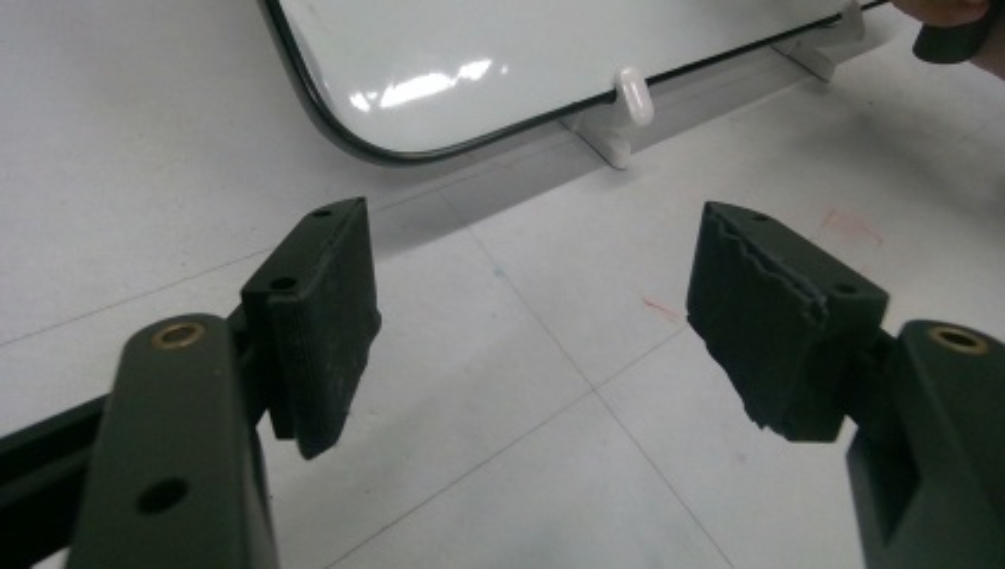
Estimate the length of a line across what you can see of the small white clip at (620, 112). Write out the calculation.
Physical size: about 3.2 cm
Opposite edges: (592, 145), (645, 84)
Apparent size = sqrt((645 - 592)^2 + (145 - 84)^2) = 81 px
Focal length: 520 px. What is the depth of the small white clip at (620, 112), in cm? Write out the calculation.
Depth = focal length * physical size / apparent size = 520 * 3.2 / 81 = 20.5 cm
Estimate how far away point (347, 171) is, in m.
0.19
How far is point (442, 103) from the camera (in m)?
0.16
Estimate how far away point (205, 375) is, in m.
0.07
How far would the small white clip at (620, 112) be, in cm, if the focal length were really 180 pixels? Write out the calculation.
Depth = focal length * physical size / apparent size = 180 * 3.2 / 81 = 7.1 cm
